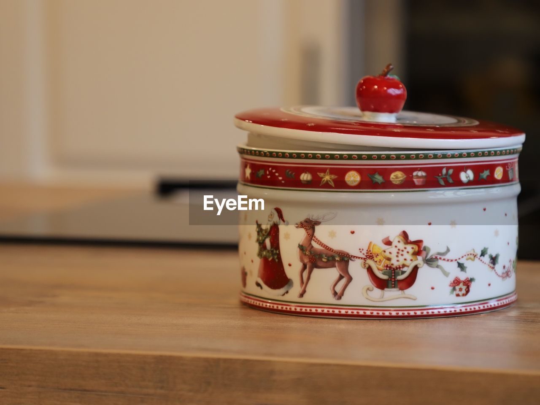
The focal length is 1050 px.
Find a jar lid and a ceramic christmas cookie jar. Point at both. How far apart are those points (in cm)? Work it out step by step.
Jar lid: at (377, 131), depth ~ 59.9 cm
Ceramic christmas cookie jar: at (377, 210), depth ~ 61.0 cm
Offset across the image ~ 4.5 cm
Depth offset = 61.0 - 59.9 = 1.1 cm
Distance = sqrt(offset across the image**2 + depth offset**2) = sqrt(4.5**2 + 1.1**2) = 4.6 cm
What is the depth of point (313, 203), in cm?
61.6
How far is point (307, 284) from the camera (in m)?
0.62
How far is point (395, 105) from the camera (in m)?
0.64
